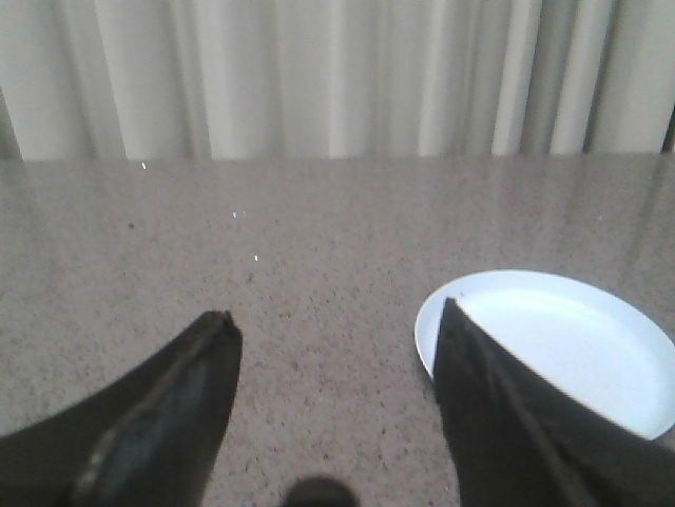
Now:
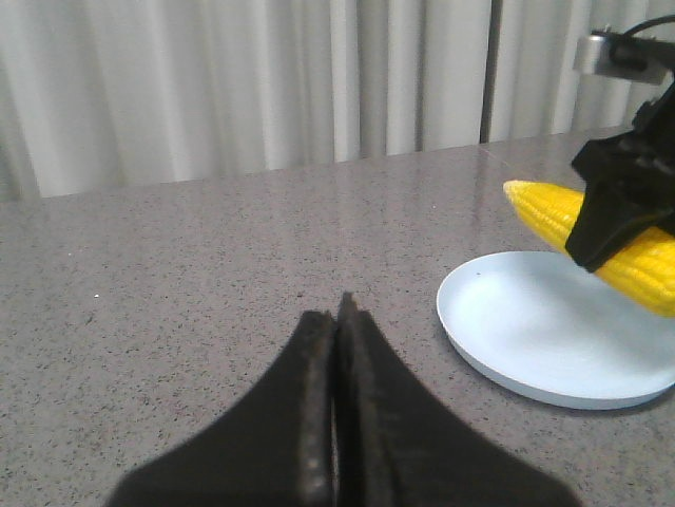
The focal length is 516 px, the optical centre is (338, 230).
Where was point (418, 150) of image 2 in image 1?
[586, 152]
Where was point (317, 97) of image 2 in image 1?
[483, 85]
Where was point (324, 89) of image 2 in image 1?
[492, 77]
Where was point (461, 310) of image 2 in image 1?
[625, 340]
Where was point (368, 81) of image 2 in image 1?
[542, 73]
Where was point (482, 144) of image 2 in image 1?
[664, 153]
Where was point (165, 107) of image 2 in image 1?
[331, 84]
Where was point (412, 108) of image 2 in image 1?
[587, 105]
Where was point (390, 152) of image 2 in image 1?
[554, 151]
